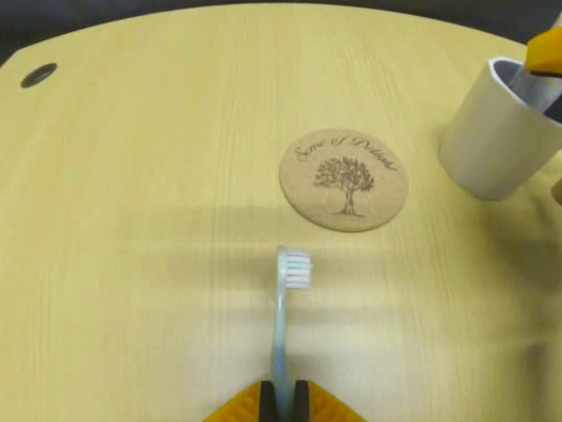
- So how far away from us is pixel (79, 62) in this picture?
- 28.4 centimetres
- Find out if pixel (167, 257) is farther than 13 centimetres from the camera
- Yes
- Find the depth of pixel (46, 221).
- 19.6 centimetres
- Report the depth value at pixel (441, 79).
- 27.7 centimetres
